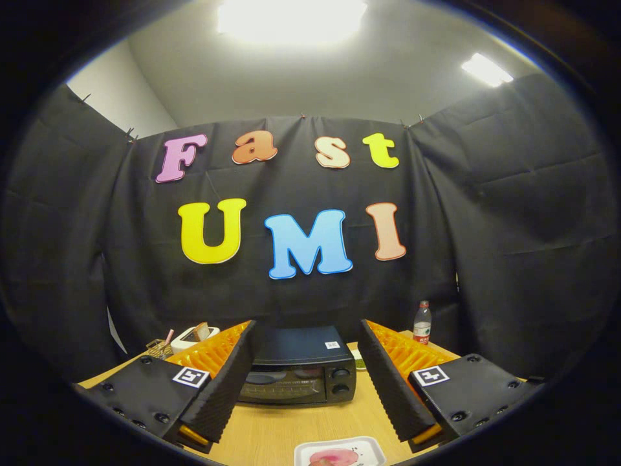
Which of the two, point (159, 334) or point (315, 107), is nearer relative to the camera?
point (159, 334)

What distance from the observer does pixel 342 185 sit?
981 mm

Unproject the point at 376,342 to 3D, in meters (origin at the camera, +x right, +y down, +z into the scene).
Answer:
(0.038, 0.072, 0.103)

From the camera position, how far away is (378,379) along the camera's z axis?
0.083 m

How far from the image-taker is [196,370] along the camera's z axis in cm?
6.2

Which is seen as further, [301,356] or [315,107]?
[315,107]

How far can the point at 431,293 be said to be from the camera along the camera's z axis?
825mm

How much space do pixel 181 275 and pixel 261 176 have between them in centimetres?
62.8

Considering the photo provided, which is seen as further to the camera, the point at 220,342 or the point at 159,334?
the point at 159,334

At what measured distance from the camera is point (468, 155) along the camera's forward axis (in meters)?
0.765

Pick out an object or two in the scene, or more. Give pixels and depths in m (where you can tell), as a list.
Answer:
- clear water bottle (422, 322)
- wooden table (281, 430)
- black toaster oven (299, 366): 0.322 m
- white tray (368, 445)
- small wicker basket (157, 348): 0.488 m
- white holder (191, 335): 0.513 m

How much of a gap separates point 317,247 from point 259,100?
8.479ft

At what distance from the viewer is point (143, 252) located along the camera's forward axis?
0.767 meters

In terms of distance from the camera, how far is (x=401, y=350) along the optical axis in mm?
90

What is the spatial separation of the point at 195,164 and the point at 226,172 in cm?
19.9

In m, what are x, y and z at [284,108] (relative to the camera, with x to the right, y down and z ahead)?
(-0.347, -1.896, 2.338)

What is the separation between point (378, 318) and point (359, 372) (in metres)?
0.383

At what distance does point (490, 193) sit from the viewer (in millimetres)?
659
